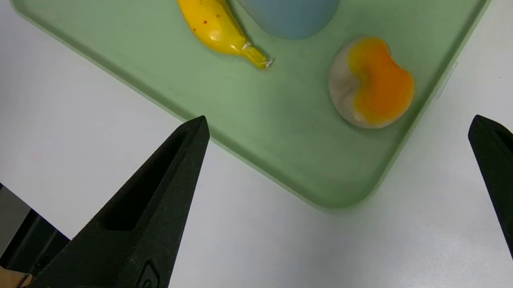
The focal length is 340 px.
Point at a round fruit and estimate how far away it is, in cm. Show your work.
Position in the image: (371, 81)
Edges: (340, 49), (395, 120)
Apparent size = √((395 - 340)² + (120 - 49)²) = 90 px
Real size ≈ 5.8 cm
Distance from the camera = focal length · real size / apparent size = 340 · 5.8 / 90 = 21.9 cm
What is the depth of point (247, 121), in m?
0.267
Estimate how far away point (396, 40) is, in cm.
25.1
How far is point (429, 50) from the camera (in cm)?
24.6
